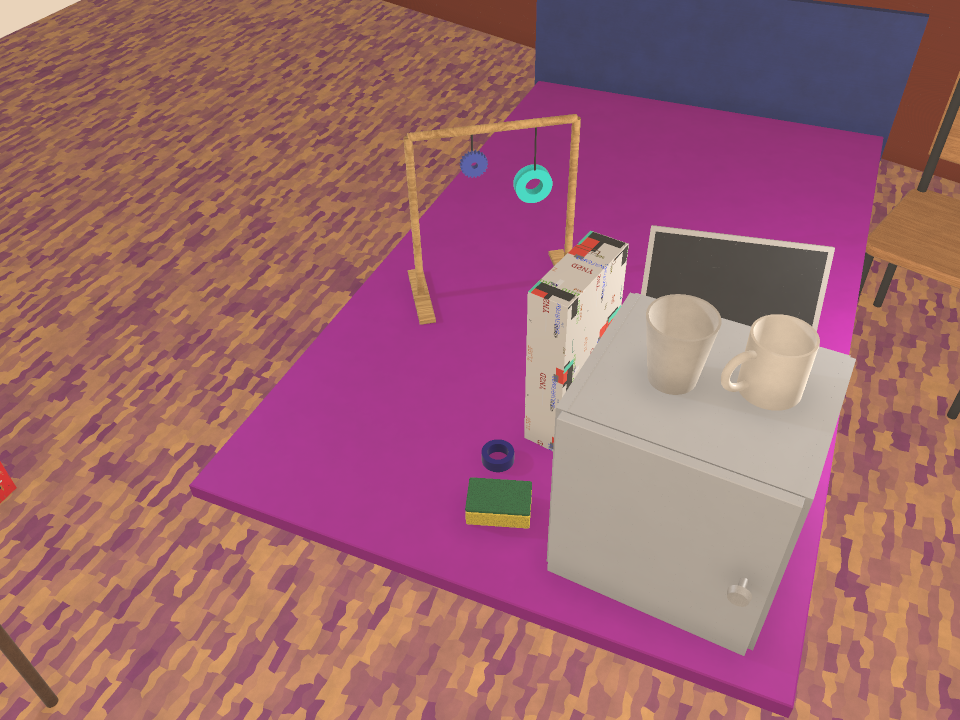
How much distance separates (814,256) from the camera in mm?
1393

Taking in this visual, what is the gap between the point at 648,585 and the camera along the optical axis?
1049 millimetres

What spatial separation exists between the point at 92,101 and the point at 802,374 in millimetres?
4266

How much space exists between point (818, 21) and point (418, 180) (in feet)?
6.500

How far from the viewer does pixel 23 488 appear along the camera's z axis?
2.388 m

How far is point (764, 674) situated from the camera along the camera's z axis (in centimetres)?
102.9

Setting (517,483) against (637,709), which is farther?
(637,709)

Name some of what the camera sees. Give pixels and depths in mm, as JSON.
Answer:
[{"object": "box", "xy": [568, 325], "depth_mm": 1125}]

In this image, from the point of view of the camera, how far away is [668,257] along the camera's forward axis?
144.8 cm

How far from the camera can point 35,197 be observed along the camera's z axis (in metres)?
3.560

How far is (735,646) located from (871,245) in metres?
1.719

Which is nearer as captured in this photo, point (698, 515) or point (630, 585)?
point (698, 515)

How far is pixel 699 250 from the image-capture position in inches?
56.41

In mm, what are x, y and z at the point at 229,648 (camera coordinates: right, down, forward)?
(-604, 695, 2012)

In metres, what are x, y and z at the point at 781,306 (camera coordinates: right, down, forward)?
(0.516, -0.091, 1.428)

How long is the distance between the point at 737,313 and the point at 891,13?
919 mm

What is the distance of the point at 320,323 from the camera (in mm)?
2905

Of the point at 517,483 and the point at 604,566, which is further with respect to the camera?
the point at 517,483
